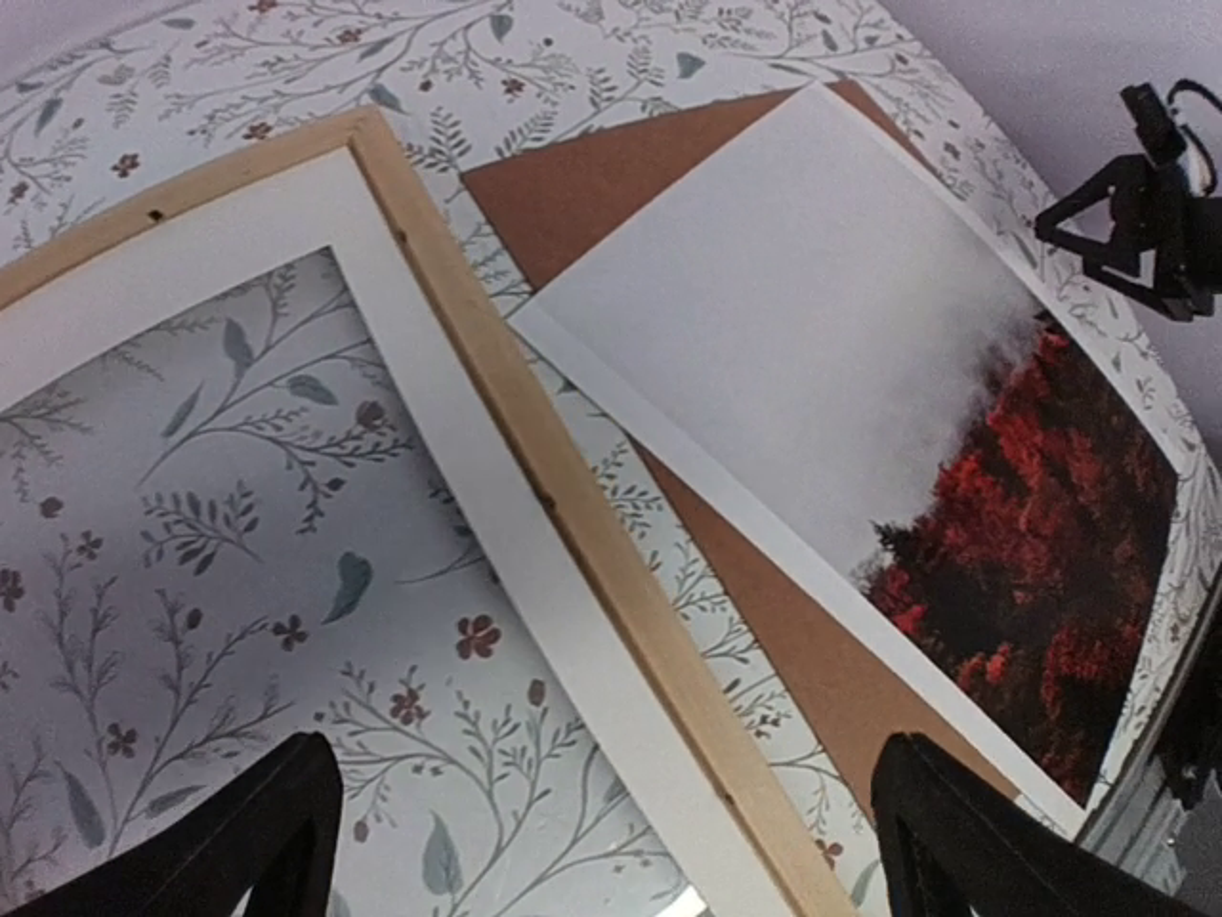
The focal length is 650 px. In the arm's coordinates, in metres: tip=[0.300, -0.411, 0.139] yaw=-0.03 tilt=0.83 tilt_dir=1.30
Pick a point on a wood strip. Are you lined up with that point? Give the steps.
Wood strip: pixel (625, 587)
Going straight down, the gripper lands at: (513, 722)
Gap right in the picture ≈ 0.035 m
Gap up in the picture ≈ 0.047 m
Picture right, in the arm's axes = (cos(yaw), sin(yaw)) = (cos(-0.03), sin(-0.03)) = (1.000, -0.030)
Picture up, in the arm's axes = (-sin(yaw), cos(yaw)) = (0.030, 1.000)
Move = gap right * picture right + gap up * picture up = 0.035 * (1.000, -0.030) + 0.047 * (0.030, 1.000) = (0.036, 0.046) m
Goal = tip + move = (0.300, -0.411) + (0.036, 0.046) = (0.336, -0.365) m
Distance to move = sqrt(0.036^2 + 0.046^2) = 0.058 m
Lined up (within 0.02 m)? 0.058 >= 0.02, so no
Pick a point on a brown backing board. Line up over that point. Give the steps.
Brown backing board: pixel (558, 199)
Going straight down, the gripper lands at: (513, 722)
Gap right in the picture ≈ 0.011 m
Gap up in the picture ≈ 0.228 m
Picture right, in the arm's axes = (cos(yaw), sin(yaw)) = (cos(-0.03), sin(-0.03)) = (1.000, -0.030)
Picture up, in the arm's axes = (-sin(yaw), cos(yaw)) = (0.030, 1.000)
Move = gap right * picture right + gap up * picture up = 0.011 * (1.000, -0.030) + 0.228 * (0.030, 1.000) = (0.018, 0.228) m
Goal = tip + move = (0.300, -0.411) + (0.018, 0.228) = (0.318, -0.183) m
Distance to move = sqrt(0.018^2 + 0.228^2) = 0.229 m
Lined up to begin with (within 0.02 m)? 0.229 >= 0.02, so no
